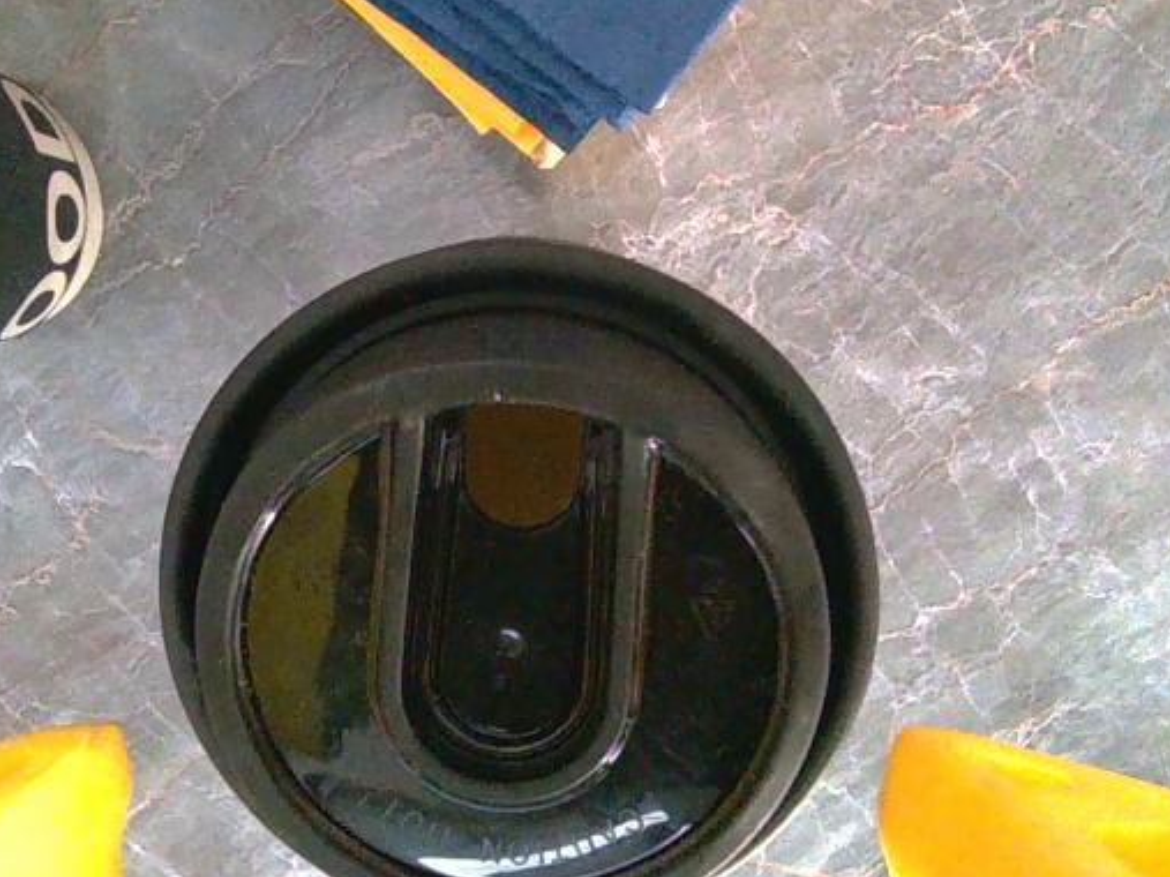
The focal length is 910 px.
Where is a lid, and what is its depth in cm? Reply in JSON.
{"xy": [513, 628], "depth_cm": 10.1}
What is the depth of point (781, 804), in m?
0.10
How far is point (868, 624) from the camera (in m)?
0.10
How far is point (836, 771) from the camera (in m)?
0.23
